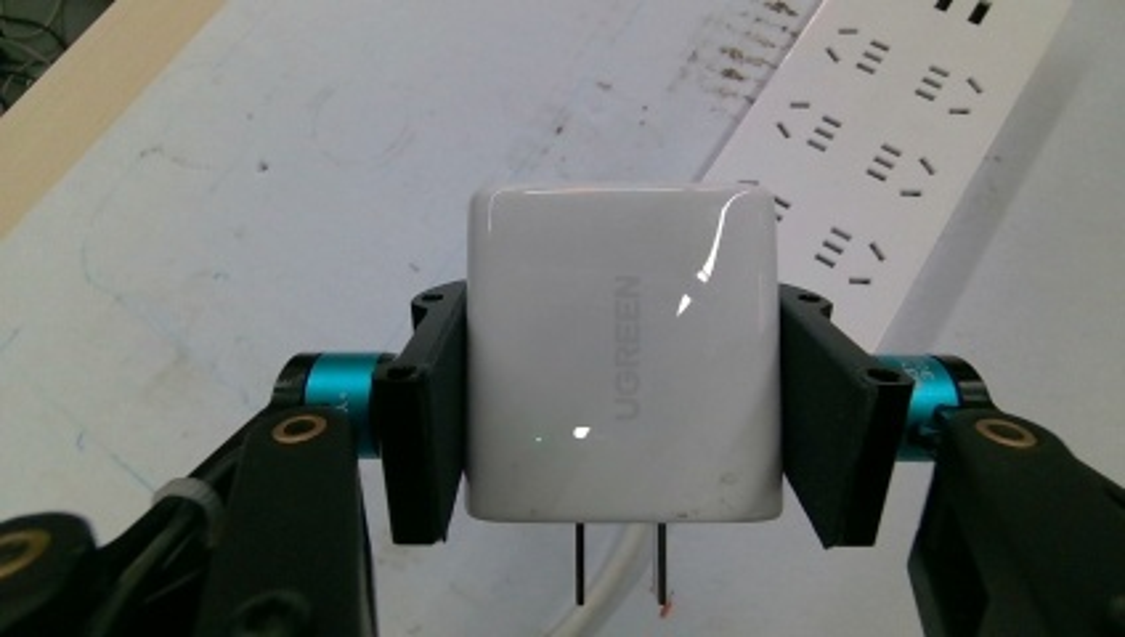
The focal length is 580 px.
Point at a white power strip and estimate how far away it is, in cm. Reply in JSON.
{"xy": [866, 134], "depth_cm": 22.7}
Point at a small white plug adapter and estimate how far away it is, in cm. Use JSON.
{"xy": [627, 375], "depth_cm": 7.7}
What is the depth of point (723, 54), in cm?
27.7
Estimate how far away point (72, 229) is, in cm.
28.9
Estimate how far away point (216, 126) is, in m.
0.30
